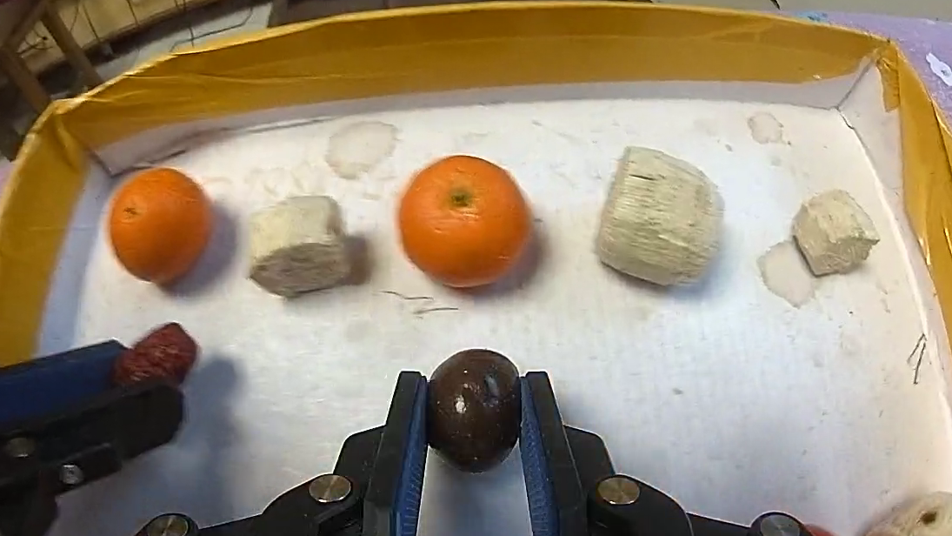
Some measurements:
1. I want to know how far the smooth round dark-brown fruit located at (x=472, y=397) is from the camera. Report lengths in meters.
roughly 0.110 m
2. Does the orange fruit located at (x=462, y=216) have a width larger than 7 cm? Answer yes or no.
no
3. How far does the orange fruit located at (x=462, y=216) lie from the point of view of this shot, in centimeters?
roughly 13.0 cm
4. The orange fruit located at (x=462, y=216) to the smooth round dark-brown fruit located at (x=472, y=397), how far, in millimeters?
roughly 44 mm
